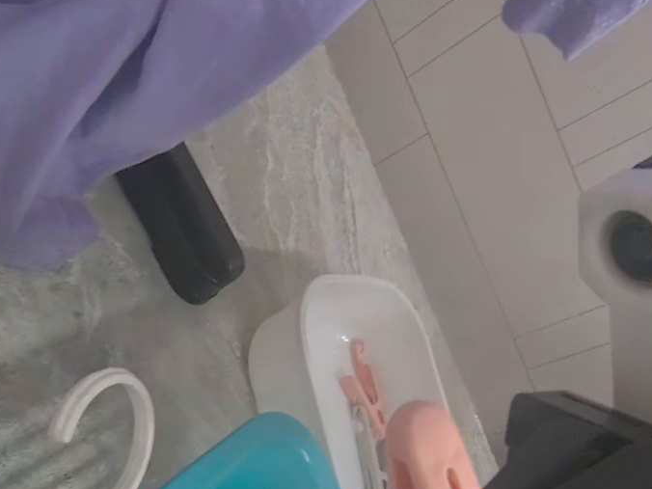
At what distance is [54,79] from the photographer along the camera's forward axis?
0.28 metres

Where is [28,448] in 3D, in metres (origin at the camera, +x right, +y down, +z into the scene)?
(-0.141, 0.092, 0.298)

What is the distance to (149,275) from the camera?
0.40m

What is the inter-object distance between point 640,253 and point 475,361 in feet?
1.98

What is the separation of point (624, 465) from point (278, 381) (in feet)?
0.86

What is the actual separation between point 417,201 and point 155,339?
44.0 cm

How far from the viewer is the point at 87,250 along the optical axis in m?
0.37

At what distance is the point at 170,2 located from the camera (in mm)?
272

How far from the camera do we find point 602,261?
0.18m

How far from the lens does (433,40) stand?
72.1 cm

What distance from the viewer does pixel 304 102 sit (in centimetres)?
61.4

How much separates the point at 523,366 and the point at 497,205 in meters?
0.18

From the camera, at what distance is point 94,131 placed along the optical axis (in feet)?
0.99

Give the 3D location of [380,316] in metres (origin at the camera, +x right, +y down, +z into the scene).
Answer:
(0.044, 0.060, 0.527)

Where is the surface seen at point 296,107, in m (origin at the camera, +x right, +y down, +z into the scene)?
(-0.027, -0.109, 0.600)

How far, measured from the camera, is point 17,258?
1.051 ft
